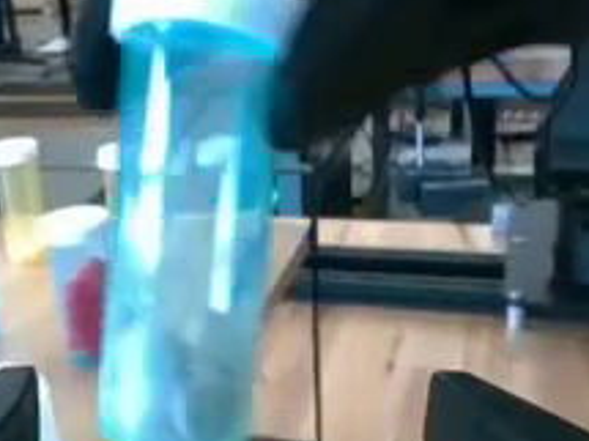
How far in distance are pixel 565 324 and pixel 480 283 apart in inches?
2.77

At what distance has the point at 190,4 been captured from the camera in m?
0.12

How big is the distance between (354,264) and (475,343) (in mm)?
143

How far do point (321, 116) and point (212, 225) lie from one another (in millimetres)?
21

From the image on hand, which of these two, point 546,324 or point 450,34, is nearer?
point 450,34

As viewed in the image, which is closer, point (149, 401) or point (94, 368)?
point (149, 401)

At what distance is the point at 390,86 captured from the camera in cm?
13.1

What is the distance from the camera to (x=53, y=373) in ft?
1.14

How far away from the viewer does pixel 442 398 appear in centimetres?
10.6

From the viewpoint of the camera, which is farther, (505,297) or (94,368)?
(505,297)

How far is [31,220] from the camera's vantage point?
45.5 cm

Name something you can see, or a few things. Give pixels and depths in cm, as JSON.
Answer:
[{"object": "light-blue medicine bottle", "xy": [187, 239], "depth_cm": 12.3}]

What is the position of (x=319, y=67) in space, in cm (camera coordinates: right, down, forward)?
(0.3, -2.0, 11.9)

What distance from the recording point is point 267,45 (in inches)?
4.83

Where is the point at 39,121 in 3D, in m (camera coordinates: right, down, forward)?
(-1.299, -0.503, 4.407)

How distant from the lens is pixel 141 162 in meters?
0.12

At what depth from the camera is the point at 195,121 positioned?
122 millimetres

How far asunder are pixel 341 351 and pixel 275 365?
1.95 inches
